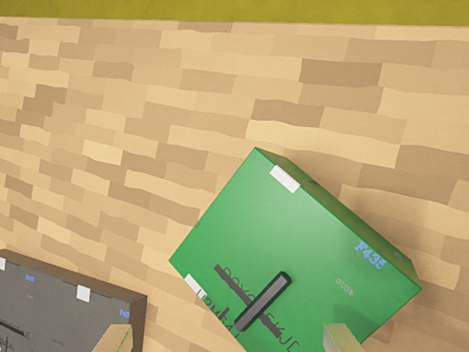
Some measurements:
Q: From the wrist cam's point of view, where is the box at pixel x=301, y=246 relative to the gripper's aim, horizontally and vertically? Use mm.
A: right by 36 millimeters and up by 20 millimeters
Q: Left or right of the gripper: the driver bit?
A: right
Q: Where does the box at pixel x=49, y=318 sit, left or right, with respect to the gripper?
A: left
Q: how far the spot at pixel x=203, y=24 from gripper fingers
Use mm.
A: 232 millimeters
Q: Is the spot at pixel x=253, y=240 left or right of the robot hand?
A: right
